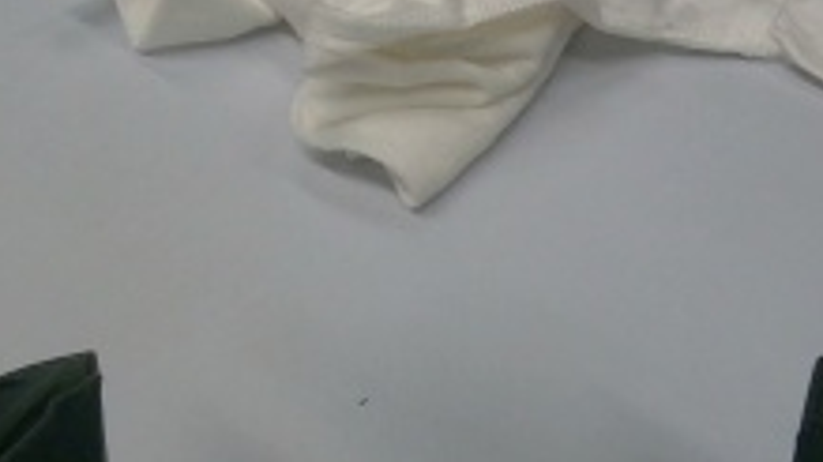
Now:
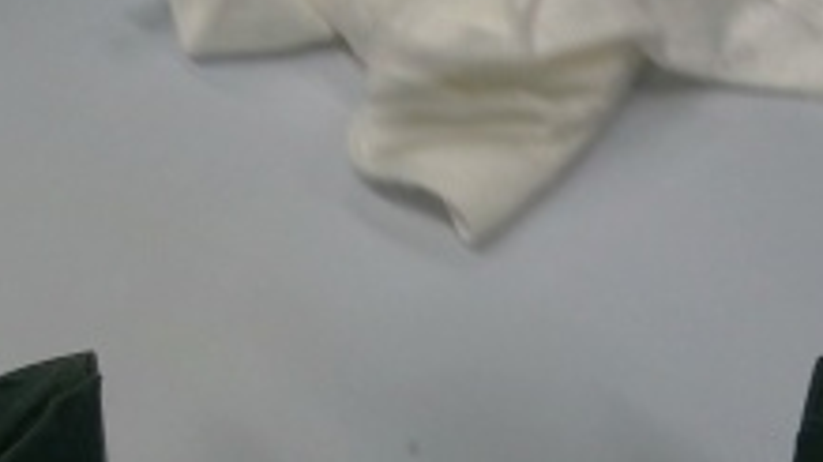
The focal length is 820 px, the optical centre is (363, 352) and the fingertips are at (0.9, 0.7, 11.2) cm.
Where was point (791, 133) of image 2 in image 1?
[731, 90]
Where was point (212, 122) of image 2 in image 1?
[160, 108]
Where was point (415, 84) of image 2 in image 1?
[349, 55]
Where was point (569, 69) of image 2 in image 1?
[502, 36]
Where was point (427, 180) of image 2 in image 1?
[369, 149]
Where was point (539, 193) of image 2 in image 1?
[479, 159]
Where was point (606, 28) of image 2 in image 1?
out of view
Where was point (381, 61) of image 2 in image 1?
[316, 35]
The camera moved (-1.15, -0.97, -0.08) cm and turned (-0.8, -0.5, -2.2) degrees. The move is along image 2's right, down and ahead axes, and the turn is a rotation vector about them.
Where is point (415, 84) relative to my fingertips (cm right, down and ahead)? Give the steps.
Match in image 1: (349, 55)
Lens distortion: small
Corrected for the turn = (349, 55) rotated by (0.8, 0.5, 2.2) degrees = (368, 42)
Parallax in x = 368 - 415 = -47 px
Pixels from centre = 368 - 363 = 5 px
Depth = (focal length * move right - pixels from centre * move ahead) / parallax = (820 * (-1.15) - 5 * (-0.08)) / (-47) = (-943 - (-0.4)) / (-47) = -942.6 / (-47) = 20.1 cm
Right of the camera = (x - centre x) * depth / focal length = (415 - 363) * 20.1 / 820 = 1.3 cm
Down from the camera = (y - centre y) * depth / focal length = (84 - 352) * 20.1 / 820 = -6.6 cm
From the fingertips = (right, down, depth) - fingertips = (1.3, -6.6, 20.1) - (0.9, 0.7, 11.2) = (0.4, -7.3, 8.9) cm
Is that point where the fingertips would close? no
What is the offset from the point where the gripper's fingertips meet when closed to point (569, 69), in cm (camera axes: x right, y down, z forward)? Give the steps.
Match in image 1: (502, 36)
Lens distortion: small
Corrected for the turn = (502, 36) rotated by (0.8, 0.5, 2.2) degrees = (522, 28)
Parallax in x = 522 - 569 = -47 px
Pixels from centre = 522 - 363 = 159 px
Depth = (focal length * move right - pixels from centre * move ahead) / parallax = (820 * (-1.15) - 159 * (-0.08)) / (-47) = (-943 - (-12.72)) / (-47) = -930.28 / (-47) = 19.8 cm
Right of the camera = (x - centre x) * depth / focal length = (569 - 363) * 19.8 / 820 = 5.0 cm
Down from the camera = (y - centre y) * depth / focal length = (69 - 352) * 19.8 / 820 = -6.8 cm
From the fingertips = (right, down, depth) - fingertips = (5.0, -6.8, 19.8) - (0.9, 0.7, 11.2) = (4.1, -7.5, 8.6) cm
Is that point where the fingertips would close? no
